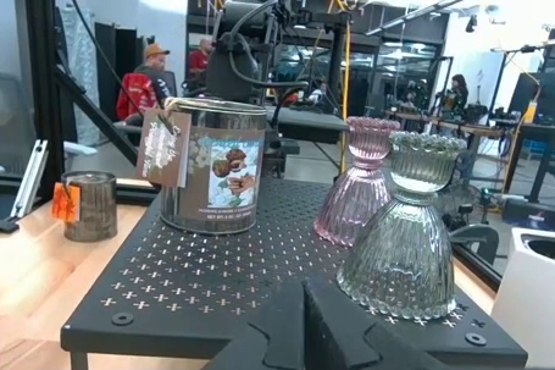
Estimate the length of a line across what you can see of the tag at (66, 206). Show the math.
Real size ≈ 5.0 cm
Opposite edges: (66, 187), (66, 221)
Size in the image = 221 − 187 = 34 px
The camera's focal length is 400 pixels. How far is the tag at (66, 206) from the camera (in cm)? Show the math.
Depth = focal length × real size / size in the image = 400 × 5.0 / 34 = 58.8 cm
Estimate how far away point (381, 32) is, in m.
4.612
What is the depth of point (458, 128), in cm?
431.7
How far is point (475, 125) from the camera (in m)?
4.204
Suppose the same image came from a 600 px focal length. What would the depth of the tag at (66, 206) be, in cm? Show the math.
Depth = focal length × real size / size in the image = 600 × 5.0 / 34 = 88.2 cm
